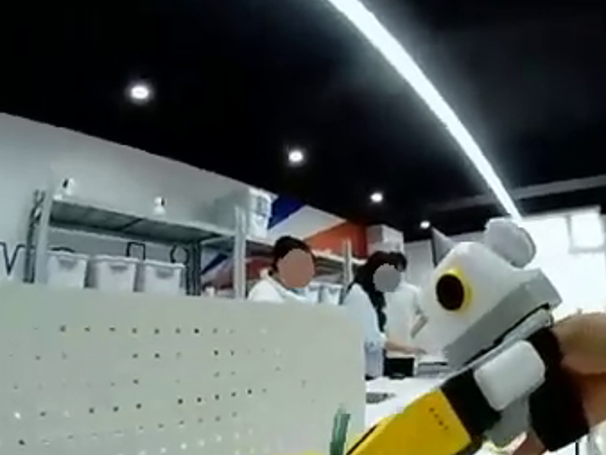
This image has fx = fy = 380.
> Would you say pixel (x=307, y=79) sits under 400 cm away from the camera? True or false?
true
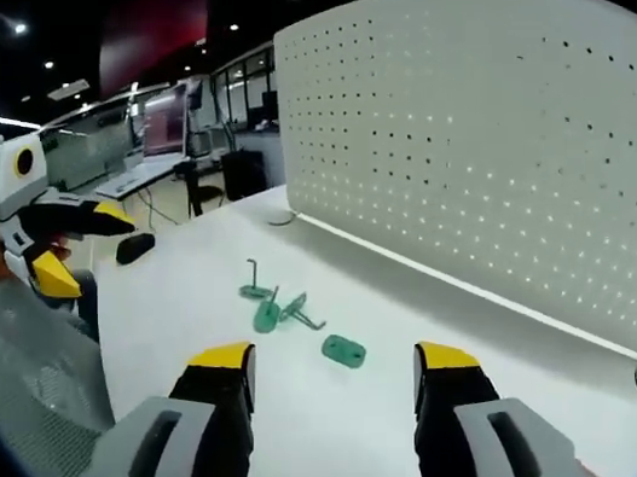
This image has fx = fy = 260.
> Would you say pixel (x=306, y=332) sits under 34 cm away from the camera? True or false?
true
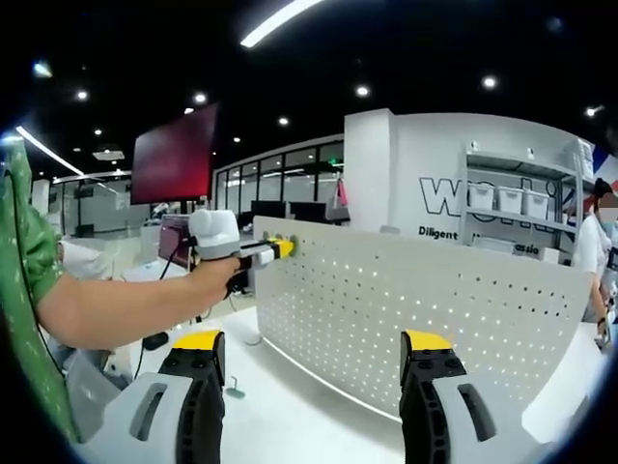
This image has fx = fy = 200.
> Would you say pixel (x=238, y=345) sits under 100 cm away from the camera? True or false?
true
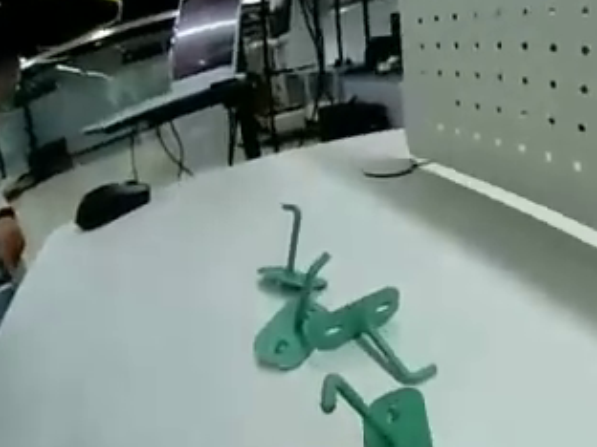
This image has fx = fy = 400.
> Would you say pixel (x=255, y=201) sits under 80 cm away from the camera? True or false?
true
